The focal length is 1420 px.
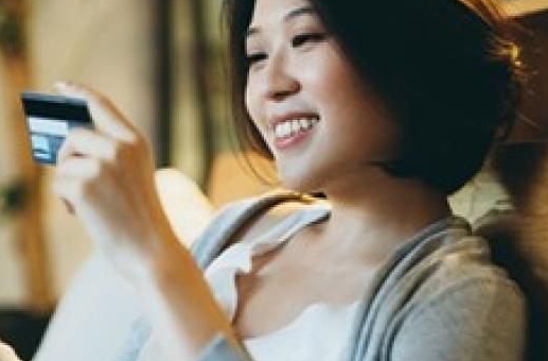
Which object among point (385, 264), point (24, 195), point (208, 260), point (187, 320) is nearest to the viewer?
point (187, 320)

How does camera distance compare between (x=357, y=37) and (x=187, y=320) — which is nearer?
(x=187, y=320)

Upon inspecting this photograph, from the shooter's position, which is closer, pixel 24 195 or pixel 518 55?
pixel 518 55

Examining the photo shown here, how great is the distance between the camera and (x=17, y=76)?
3.14 m

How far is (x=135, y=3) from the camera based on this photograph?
340cm

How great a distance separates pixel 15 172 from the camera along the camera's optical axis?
3.26 metres

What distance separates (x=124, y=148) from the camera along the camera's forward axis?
0.96 m

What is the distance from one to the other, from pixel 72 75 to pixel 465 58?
87.1 inches

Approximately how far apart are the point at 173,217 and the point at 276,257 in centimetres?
37

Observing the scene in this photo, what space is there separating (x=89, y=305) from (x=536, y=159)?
623 millimetres

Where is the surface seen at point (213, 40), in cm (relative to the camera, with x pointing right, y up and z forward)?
(-14, 33, 333)

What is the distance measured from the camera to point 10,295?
130 inches

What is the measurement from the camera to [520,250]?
1.26 metres

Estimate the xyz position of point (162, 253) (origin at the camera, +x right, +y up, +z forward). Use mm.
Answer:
(-75, -49, 955)

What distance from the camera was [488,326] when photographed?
1.06 m

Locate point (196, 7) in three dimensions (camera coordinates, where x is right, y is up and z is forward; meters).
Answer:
(-0.18, 0.40, 3.32)

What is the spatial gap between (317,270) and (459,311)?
23 cm

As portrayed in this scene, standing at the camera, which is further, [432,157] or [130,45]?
[130,45]

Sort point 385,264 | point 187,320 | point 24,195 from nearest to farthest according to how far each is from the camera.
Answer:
point 187,320 < point 385,264 < point 24,195

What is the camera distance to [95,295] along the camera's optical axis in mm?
1654

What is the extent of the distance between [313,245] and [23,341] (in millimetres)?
1657

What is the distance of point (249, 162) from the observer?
1.53 m

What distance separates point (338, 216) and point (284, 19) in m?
0.19
